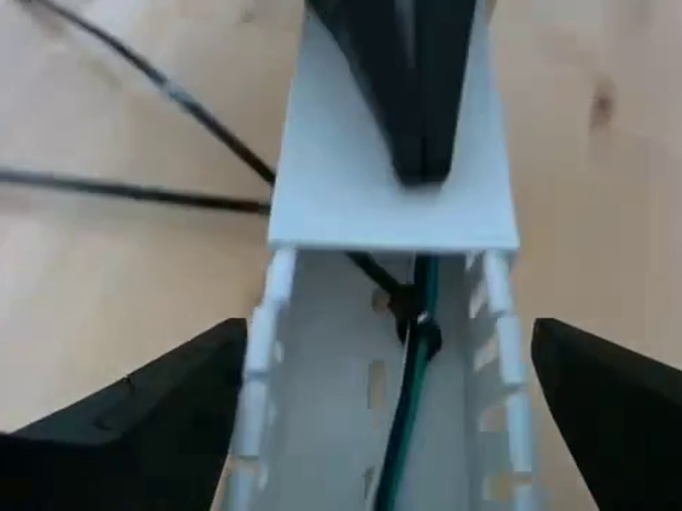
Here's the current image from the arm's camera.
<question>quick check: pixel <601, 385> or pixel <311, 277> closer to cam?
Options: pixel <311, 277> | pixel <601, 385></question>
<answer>pixel <601, 385></answer>
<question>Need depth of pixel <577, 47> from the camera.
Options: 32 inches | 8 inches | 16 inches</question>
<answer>8 inches</answer>
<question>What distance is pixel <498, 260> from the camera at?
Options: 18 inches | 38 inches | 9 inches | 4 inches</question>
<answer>4 inches</answer>
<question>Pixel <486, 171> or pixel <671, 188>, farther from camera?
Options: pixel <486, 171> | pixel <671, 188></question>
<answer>pixel <671, 188></answer>
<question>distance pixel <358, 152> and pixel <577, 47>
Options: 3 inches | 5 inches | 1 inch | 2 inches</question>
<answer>5 inches</answer>
